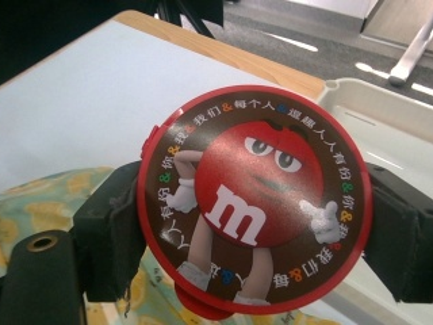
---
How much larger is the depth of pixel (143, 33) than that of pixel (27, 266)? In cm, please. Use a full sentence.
From the viewpoint, pixel (143, 33) is farther than pixel (27, 266) by approximately 41.6 cm.

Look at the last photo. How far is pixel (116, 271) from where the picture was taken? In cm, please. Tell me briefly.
In camera coordinates, pixel (116, 271) has a depth of 6.9 cm.

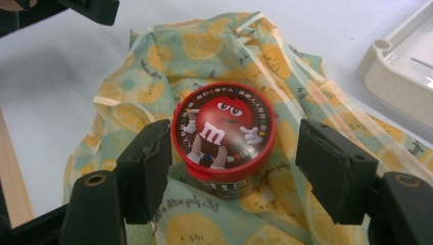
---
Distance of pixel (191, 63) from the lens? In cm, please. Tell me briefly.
Pixel (191, 63) lies at roughly 22.8 cm from the camera.

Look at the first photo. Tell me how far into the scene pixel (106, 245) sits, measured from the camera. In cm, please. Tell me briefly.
The range from the camera to pixel (106, 245) is 6.7 cm.

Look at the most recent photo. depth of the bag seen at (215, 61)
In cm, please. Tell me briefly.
The bag seen at (215, 61) sits 22.3 cm from the camera.

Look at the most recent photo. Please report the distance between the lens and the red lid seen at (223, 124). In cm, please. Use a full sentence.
The photo places the red lid seen at (223, 124) at a depth of 13.4 cm.

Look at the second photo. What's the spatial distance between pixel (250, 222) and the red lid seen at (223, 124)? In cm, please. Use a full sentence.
In the real scene, pixel (250, 222) and the red lid seen at (223, 124) are separated by 6.7 cm, point to point.

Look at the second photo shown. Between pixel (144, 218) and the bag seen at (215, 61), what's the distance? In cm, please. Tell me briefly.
Pixel (144, 218) and the bag seen at (215, 61) are 17.9 cm apart.

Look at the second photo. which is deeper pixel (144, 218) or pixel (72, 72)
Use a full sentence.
Between pixel (144, 218) and pixel (72, 72), the object deeper in the scene is pixel (72, 72).

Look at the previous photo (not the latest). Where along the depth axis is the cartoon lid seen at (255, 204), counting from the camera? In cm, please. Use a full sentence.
The range from the camera to the cartoon lid seen at (255, 204) is 7.8 cm.

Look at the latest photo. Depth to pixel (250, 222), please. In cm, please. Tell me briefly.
The range from the camera to pixel (250, 222) is 14.4 cm.

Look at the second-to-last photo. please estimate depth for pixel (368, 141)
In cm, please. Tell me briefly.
In camera coordinates, pixel (368, 141) has a depth of 30.9 cm.

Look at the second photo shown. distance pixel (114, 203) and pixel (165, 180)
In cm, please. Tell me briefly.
distance from pixel (114, 203) to pixel (165, 180) is roughly 3.2 cm

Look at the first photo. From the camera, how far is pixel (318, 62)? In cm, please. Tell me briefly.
The camera is separated from pixel (318, 62) by 140.1 cm.

